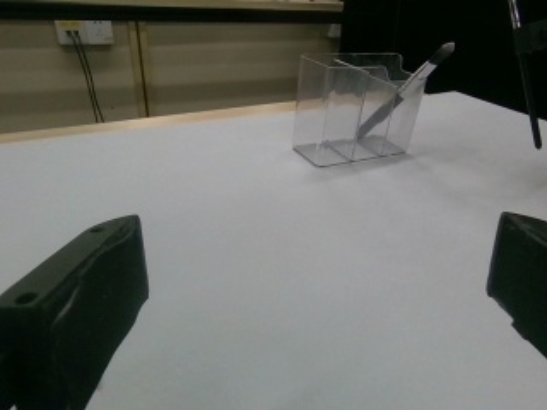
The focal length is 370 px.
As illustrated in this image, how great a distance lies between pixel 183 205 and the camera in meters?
0.307

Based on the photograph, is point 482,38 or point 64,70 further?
point 64,70

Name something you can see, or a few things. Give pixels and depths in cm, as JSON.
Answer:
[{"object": "wall socket", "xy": [84, 33], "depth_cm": 126.7}]

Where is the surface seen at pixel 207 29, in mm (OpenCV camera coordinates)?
(-265, -706, 1496)

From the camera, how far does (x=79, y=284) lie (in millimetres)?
67

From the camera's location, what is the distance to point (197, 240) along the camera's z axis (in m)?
0.270

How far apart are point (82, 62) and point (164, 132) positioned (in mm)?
1113

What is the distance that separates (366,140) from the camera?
0.389 m

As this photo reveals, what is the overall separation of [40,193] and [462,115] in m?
0.564

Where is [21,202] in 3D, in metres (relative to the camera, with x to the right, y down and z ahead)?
(-0.201, -0.002, 0.297)

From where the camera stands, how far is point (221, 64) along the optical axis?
1595mm

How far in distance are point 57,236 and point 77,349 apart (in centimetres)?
22.9

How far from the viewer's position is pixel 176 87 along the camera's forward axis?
5.095 ft

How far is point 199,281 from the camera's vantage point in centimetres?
23.4

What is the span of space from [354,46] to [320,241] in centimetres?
133.1

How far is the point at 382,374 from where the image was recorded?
0.610 feet

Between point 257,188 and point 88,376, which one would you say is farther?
point 257,188

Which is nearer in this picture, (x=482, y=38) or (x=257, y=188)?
(x=257, y=188)
